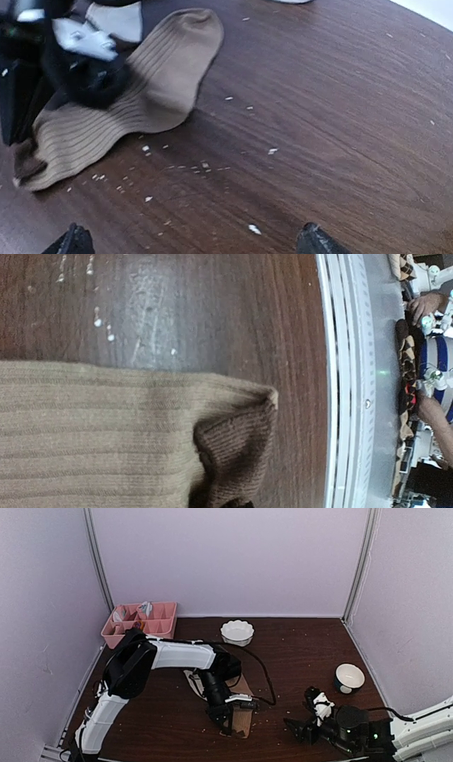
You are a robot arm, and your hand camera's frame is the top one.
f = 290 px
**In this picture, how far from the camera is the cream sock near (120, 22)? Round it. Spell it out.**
thirty-five centimetres

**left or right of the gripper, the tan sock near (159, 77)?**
left

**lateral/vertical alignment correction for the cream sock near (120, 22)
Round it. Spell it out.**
left nine centimetres, up two centimetres

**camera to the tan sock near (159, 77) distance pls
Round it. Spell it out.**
twenty-eight centimetres

